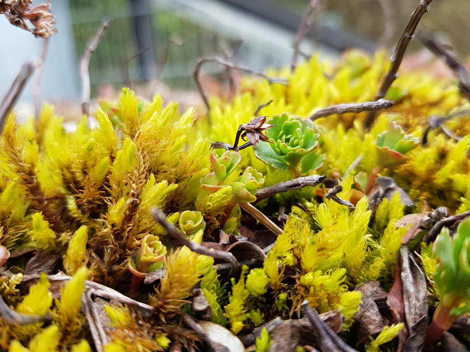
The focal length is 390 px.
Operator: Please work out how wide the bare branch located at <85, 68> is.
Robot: 0.3 cm
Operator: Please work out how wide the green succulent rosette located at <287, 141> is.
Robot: 1.7 cm
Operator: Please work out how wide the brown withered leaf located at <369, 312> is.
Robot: 0.7 cm
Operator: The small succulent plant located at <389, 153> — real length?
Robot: 1.9 cm
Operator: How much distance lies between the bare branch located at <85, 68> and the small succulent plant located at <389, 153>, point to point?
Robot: 11.1 cm
